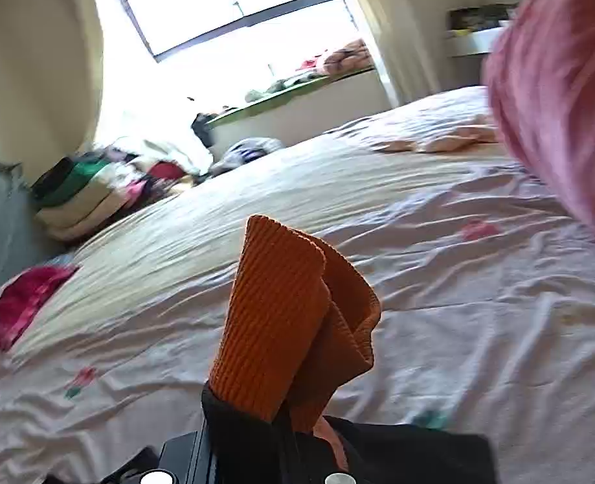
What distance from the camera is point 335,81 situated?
8.870 feet

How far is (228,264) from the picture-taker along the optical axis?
0.696 metres

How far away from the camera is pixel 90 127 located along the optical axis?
2.186 meters

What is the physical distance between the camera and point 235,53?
3.128 metres

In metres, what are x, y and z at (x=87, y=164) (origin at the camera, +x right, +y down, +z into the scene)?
(-1.048, -0.434, 1.808)

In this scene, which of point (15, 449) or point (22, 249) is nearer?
point (15, 449)

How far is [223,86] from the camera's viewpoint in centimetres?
311.7

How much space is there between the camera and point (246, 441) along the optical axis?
0.081m

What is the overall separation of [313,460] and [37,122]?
10.257 feet

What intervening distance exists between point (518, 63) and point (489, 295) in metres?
0.332

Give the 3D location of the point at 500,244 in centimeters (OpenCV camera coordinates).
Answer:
(24.2, -0.5, 43.1)

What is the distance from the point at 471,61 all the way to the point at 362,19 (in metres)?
0.888

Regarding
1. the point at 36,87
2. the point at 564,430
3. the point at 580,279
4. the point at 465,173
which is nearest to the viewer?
the point at 564,430

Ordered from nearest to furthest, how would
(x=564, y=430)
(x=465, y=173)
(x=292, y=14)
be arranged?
(x=564, y=430) → (x=465, y=173) → (x=292, y=14)

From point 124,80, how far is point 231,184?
1.578m

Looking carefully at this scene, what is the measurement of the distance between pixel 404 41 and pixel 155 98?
69.28 inches

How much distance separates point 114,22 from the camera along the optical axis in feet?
7.213

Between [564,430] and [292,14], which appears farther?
[292,14]

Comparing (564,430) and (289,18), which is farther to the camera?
(289,18)

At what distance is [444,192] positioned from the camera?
0.603 metres

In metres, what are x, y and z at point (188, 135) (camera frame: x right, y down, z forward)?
(-0.709, -0.734, 2.553)

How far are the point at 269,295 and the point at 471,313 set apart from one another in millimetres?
308

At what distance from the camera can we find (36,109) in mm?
2410
